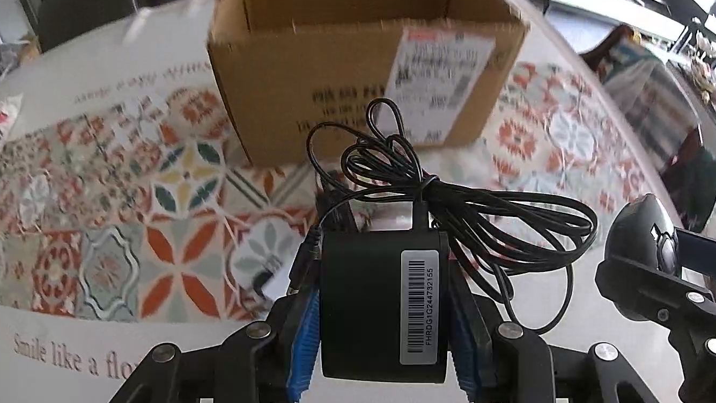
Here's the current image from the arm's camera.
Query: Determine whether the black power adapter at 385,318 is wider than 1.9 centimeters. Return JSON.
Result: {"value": true}
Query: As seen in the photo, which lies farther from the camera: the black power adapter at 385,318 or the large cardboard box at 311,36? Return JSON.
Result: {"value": "large cardboard box"}
